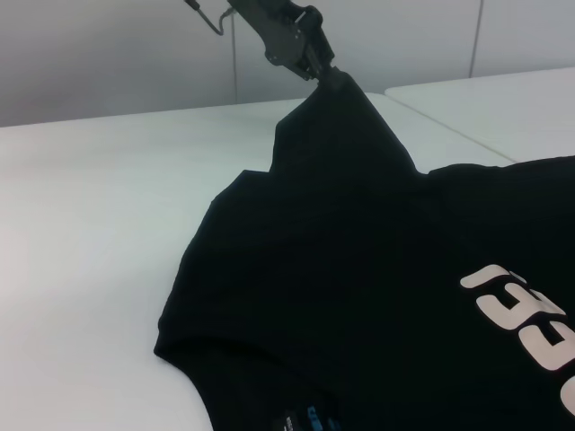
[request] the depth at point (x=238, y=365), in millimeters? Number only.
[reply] 322
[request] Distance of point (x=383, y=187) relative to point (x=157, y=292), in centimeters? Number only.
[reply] 24
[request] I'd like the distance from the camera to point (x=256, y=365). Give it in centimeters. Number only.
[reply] 32
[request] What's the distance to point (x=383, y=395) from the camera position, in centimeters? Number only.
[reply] 30
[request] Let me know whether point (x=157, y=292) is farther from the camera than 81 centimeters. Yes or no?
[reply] No
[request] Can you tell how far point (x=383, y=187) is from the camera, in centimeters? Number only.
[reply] 52
